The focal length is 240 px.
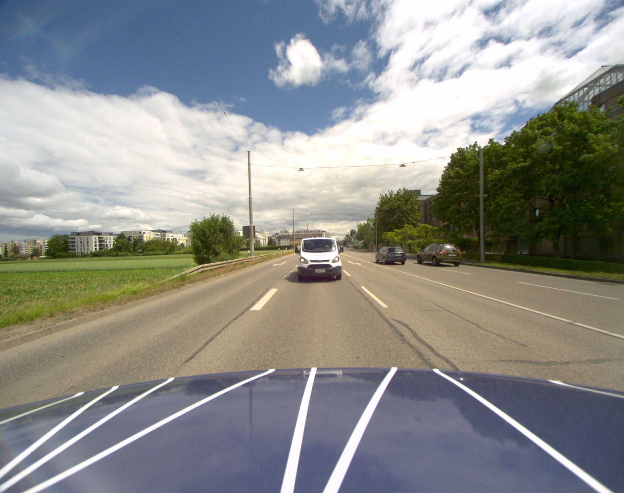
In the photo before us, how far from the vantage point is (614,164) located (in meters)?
12.2

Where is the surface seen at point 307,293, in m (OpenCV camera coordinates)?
(-0.15, 1.68, 8.47)

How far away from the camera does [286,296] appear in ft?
26.3

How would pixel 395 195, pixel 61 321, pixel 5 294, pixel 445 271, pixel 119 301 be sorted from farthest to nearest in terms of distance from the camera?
1. pixel 395 195
2. pixel 5 294
3. pixel 445 271
4. pixel 119 301
5. pixel 61 321

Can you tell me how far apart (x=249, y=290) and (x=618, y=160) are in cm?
1911

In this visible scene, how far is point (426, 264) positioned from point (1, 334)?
20.5 meters

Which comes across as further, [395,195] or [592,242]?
[395,195]

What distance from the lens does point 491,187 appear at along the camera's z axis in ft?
65.4

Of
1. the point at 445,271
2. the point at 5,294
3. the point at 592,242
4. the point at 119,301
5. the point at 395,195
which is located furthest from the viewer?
the point at 395,195

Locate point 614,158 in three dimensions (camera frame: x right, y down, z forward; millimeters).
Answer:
(15600, -4512, 12147)

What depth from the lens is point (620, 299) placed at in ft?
22.4

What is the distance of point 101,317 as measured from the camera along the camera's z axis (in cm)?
549

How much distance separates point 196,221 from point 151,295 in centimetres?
854

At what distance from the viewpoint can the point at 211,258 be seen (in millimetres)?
14441

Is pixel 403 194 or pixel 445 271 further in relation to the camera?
pixel 403 194

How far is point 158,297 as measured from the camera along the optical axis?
7.46 meters

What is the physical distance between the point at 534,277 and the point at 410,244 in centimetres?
3244

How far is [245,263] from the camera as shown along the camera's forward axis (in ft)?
60.9

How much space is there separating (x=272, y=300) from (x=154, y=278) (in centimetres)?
1954

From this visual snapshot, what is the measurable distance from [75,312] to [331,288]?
7.31m

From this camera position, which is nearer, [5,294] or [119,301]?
[119,301]

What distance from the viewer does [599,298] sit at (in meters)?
7.04

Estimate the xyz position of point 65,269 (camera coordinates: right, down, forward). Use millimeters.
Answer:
(-35588, 3415, 34664)
